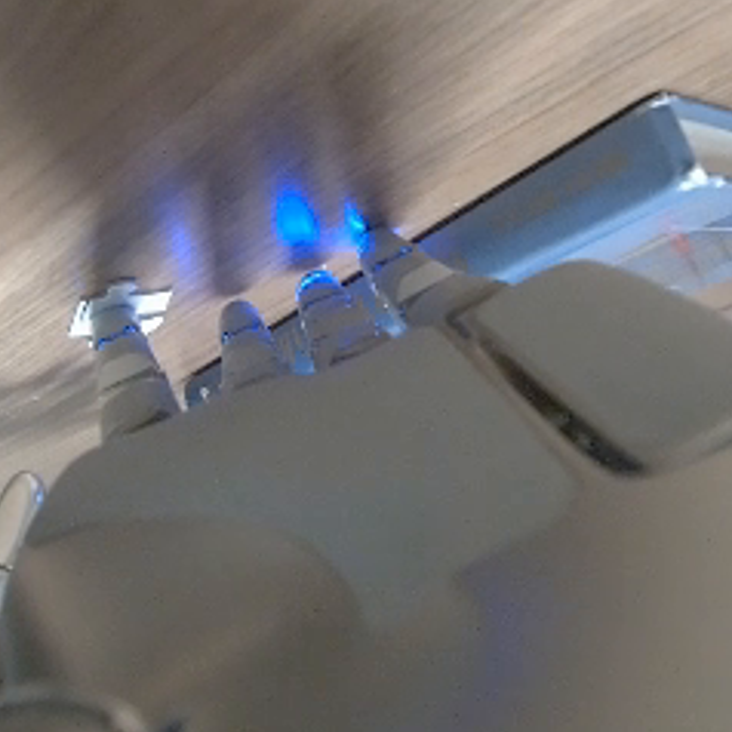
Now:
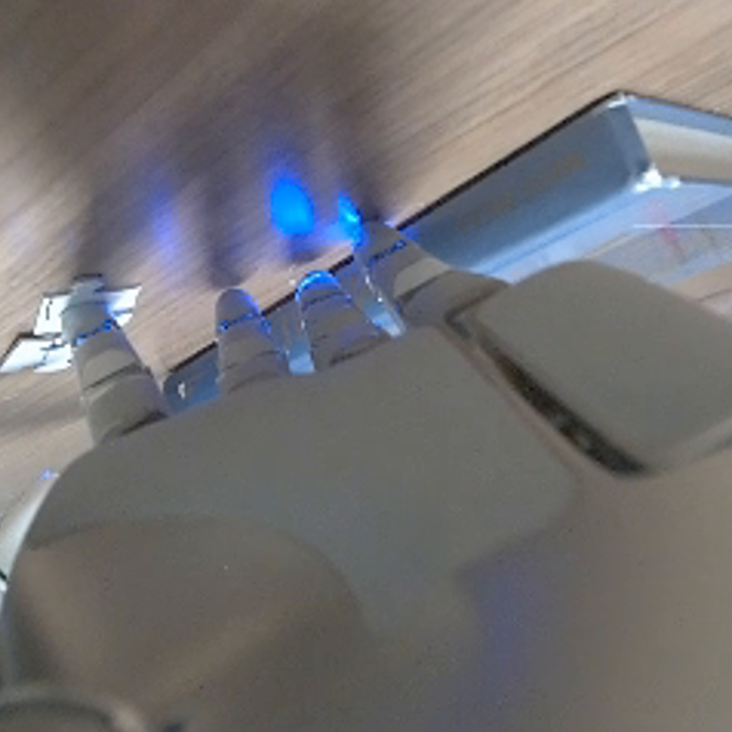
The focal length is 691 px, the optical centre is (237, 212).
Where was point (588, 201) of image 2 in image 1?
[632, 200]
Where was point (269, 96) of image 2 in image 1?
[327, 89]
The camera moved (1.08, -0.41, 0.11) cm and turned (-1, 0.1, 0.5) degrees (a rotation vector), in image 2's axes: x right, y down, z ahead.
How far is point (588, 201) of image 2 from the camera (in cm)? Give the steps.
Same point in image 1: (632, 200)
Lens distortion: small
Without the rotation = (632, 200) rotated by (1, -0.1, -0.5) degrees = (630, 185)
Disparity in x = 630 - 588 = 42 px
Pixels from centre = 630 - 237 = 393 px
Depth = (focal length · move right - pixels from centre · move ahead) / disparity = (691 · 1.08 - 393 · 0.11) / 42 = (746.28 - 43.23) / 42 = 703.05 / 42 = 16.7 cm
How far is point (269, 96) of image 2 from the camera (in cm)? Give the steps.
Same point in image 1: (327, 89)
Lens distortion: small, but non-square pixels can throw off triangulation
Depth by eye ≈ 13.1 cm
